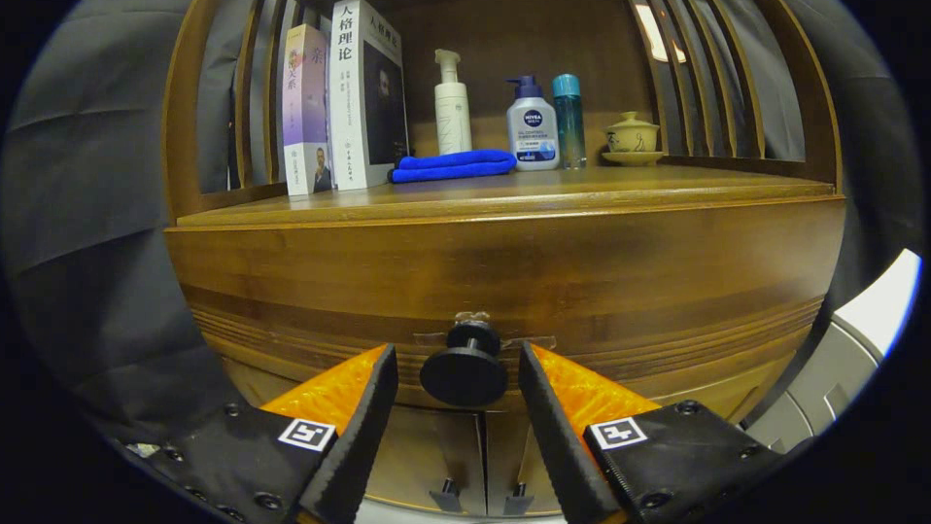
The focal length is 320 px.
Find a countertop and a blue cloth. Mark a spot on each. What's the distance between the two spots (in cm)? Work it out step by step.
Countertop: at (514, 196), depth ≈ 16.1 cm
Blue cloth: at (454, 165), depth ≈ 34.6 cm
Offset across the image ≈ 6.9 cm
Depth offset = 34.6 − 16.1 = 18.5 cm
Distance = √(offset across the image² + depth offset²) = √(6.9² + 18.5²) = 19.7 cm
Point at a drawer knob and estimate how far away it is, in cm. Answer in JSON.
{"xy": [465, 376], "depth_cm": 12.4}
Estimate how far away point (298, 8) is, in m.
0.334
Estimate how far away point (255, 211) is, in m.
0.200
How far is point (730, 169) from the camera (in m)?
0.255
